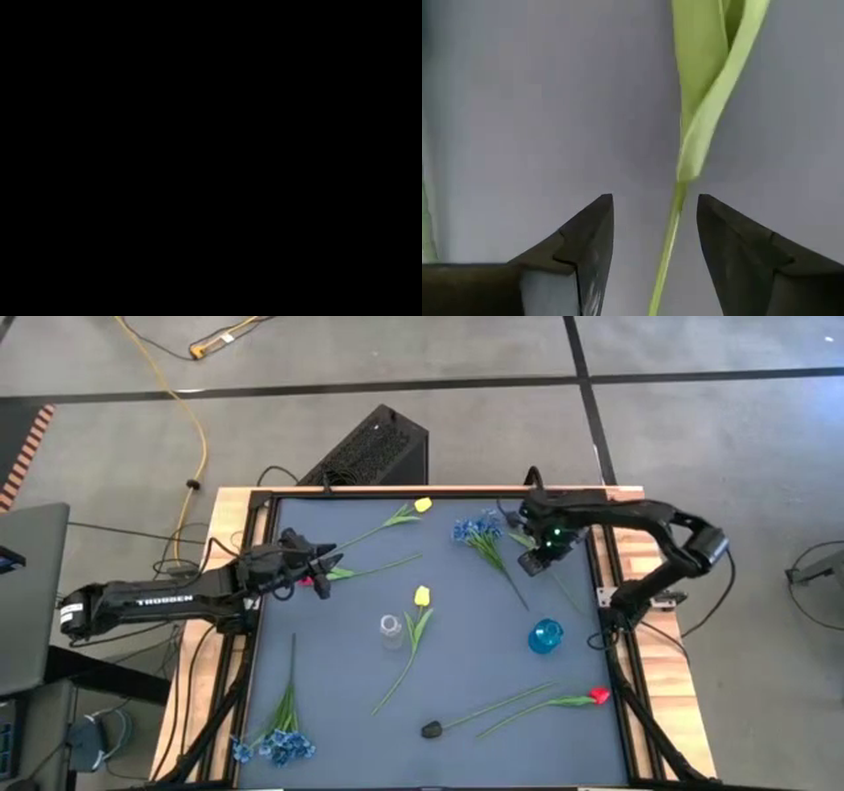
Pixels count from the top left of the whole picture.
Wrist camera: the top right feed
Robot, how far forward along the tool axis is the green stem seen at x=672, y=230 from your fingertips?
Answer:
1.5cm.
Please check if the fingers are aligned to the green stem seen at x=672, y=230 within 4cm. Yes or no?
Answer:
Yes.
